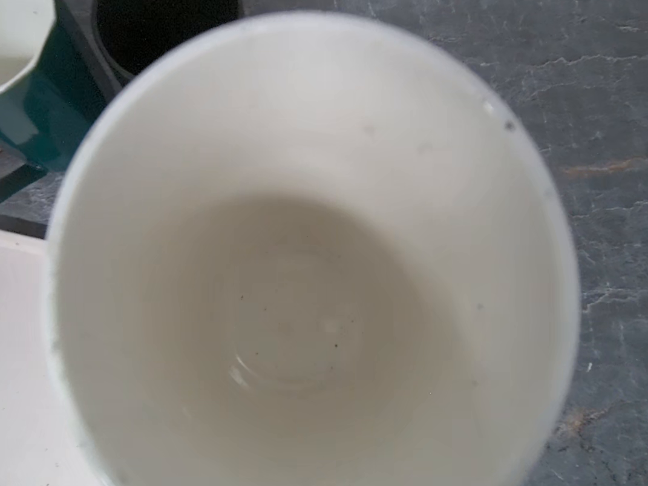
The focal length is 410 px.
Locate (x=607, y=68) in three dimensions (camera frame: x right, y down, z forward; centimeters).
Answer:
(22.0, -12.6, 35.2)

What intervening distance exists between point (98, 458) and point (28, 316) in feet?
0.887

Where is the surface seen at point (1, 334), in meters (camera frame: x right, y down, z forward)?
(-0.220, 0.059, 0.256)

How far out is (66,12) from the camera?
207mm

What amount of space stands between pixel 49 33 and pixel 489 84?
298mm

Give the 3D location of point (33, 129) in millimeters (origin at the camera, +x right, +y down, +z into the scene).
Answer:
(-157, -57, 212)

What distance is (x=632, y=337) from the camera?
30.2cm

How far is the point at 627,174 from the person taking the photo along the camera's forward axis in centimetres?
33.2

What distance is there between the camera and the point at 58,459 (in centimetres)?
24.2

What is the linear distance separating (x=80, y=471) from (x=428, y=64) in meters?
0.296

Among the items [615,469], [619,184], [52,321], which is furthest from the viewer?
[619,184]

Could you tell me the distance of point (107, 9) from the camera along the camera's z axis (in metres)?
0.220

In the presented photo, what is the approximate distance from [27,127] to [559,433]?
37.0cm

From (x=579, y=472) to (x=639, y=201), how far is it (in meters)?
0.190

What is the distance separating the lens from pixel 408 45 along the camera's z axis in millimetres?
69

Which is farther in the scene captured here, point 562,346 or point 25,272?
point 25,272

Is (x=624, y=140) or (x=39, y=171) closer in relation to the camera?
(x=39, y=171)

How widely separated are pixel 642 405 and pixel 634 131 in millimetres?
191

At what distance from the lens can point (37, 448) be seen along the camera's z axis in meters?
0.242

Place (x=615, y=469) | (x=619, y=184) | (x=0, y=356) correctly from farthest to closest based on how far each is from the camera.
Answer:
1. (x=619, y=184)
2. (x=615, y=469)
3. (x=0, y=356)

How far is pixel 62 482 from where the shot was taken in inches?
9.42

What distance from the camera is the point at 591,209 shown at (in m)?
0.323

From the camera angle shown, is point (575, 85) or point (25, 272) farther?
point (575, 85)
